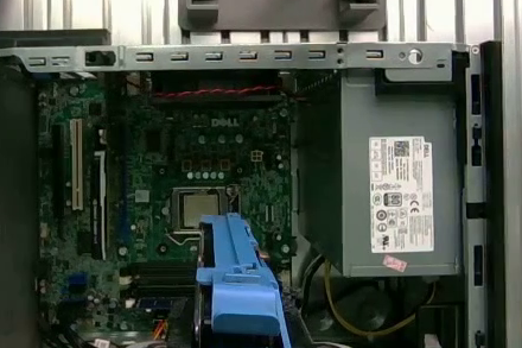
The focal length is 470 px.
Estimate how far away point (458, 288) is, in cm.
33.0
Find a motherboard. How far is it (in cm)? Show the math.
Pixel: (139, 159)
Endpoints: (39, 207), (291, 207)
Size in pixels = 291 - 39 = 252 px
Real size ≈ 24.2 cm
Distance = focal length × real size / size in pixels = 470 × 24.2 / 252 = 45.1 cm
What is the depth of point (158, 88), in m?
0.316
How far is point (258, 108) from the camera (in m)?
0.456
